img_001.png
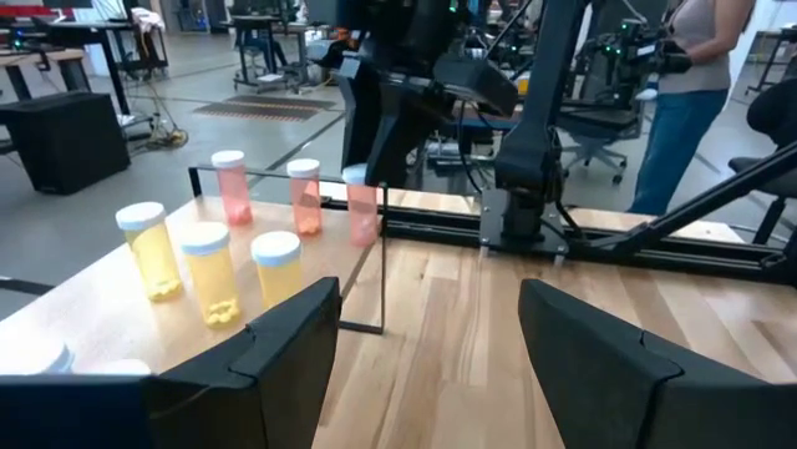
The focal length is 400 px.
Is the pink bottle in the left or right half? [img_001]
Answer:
left
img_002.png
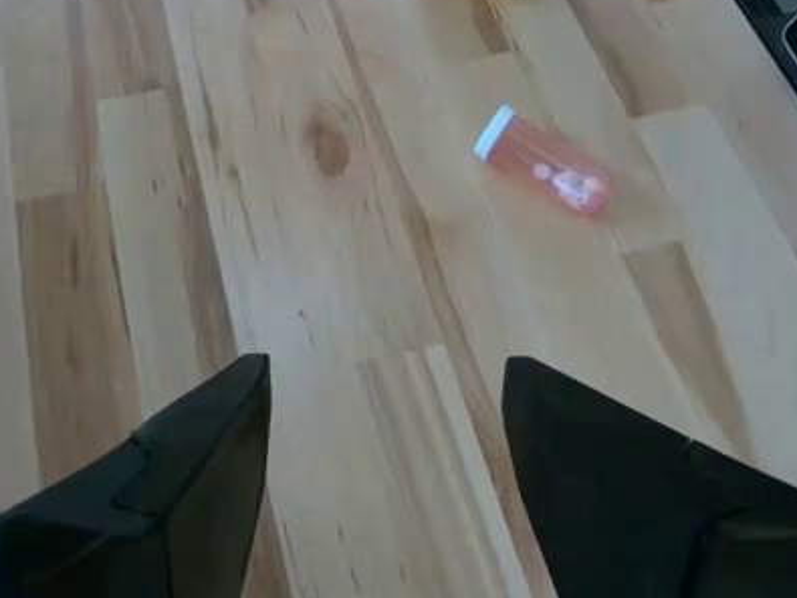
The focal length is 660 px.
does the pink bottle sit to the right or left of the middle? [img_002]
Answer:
right
